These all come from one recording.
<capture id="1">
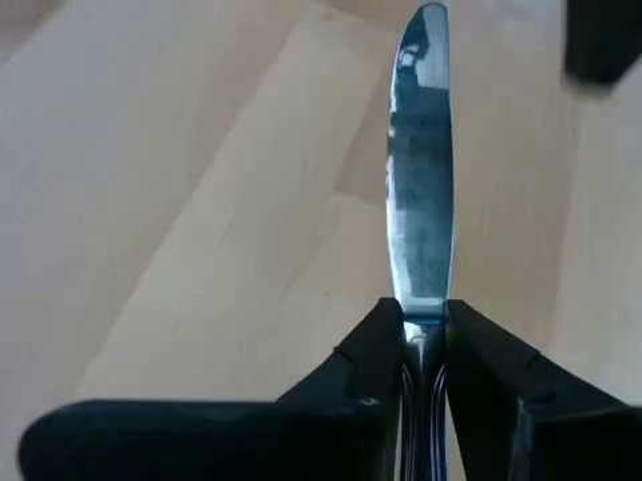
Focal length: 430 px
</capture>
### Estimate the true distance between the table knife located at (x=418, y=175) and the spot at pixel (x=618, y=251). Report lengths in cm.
12.0

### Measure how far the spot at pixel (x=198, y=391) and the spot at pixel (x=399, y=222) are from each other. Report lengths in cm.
8.3

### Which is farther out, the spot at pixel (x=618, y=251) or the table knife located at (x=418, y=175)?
spot at pixel (x=618, y=251)

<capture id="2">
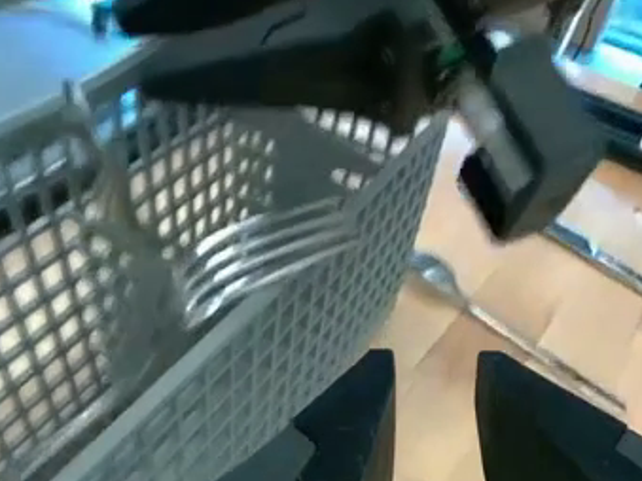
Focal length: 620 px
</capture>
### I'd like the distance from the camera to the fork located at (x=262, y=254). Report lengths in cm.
19.7

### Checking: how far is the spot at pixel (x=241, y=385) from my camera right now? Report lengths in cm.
18.9

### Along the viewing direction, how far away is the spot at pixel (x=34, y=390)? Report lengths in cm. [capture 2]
26.4

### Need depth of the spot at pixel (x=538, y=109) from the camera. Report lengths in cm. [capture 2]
14.2

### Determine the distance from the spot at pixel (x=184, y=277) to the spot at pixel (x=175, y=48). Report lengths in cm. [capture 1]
10.8

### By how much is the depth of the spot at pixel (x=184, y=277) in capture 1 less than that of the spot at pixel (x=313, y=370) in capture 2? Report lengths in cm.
10.3

